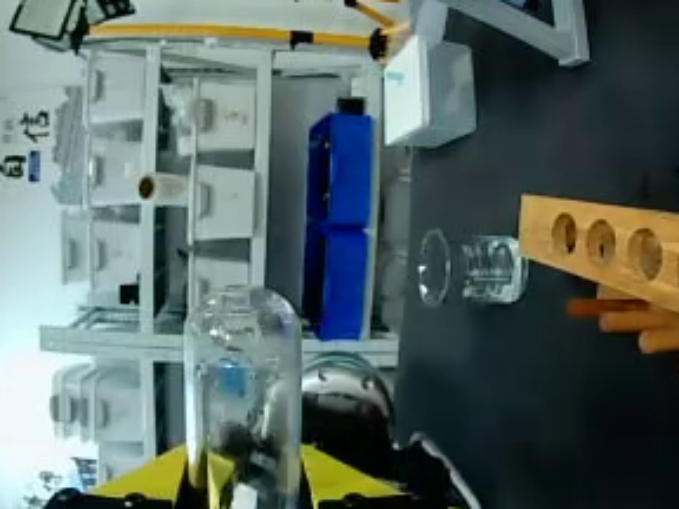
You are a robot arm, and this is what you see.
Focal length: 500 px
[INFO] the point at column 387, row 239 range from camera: 2.16 metres
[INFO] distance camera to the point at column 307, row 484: 0.11 metres
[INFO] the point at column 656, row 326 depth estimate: 0.21 metres
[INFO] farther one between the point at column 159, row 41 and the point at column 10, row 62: the point at column 10, row 62
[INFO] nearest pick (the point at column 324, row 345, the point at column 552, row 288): the point at column 552, row 288
